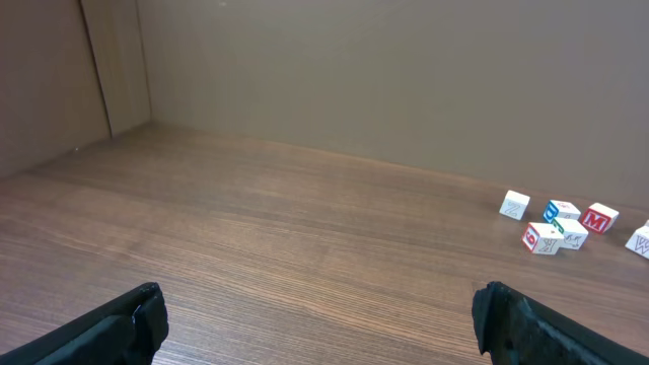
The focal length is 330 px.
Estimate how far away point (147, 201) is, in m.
0.44
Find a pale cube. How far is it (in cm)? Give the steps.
Pixel: (517, 201)
Edge pixels: (510, 216), (519, 193)
Apparent size = sqrt((519 - 510)**2 + (216 - 193)**2) = 25 px
True size ~ 3.6 cm
Distance from the camera = focal length * true size / apparent size = 330 * 3.6 / 25 = 47.5 cm
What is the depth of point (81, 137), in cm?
57.8
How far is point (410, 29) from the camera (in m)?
0.53
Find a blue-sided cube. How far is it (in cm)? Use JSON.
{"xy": [551, 213], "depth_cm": 48.4}
